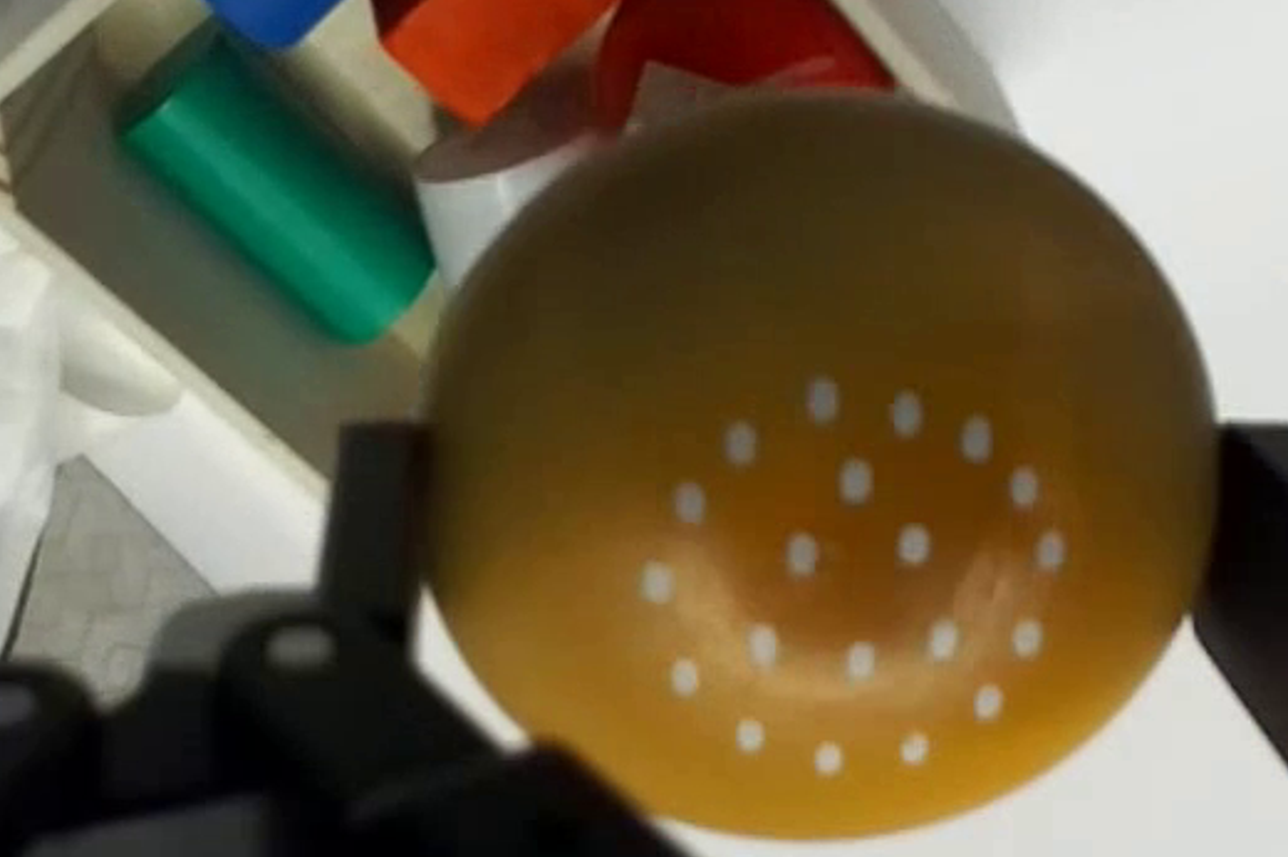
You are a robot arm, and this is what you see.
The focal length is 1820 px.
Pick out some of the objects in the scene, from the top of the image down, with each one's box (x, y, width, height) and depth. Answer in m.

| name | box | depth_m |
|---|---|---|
| green cylinder | [119, 27, 314, 317] | 0.335 |
| white cylinder | [411, 69, 191, 216] | 0.337 |

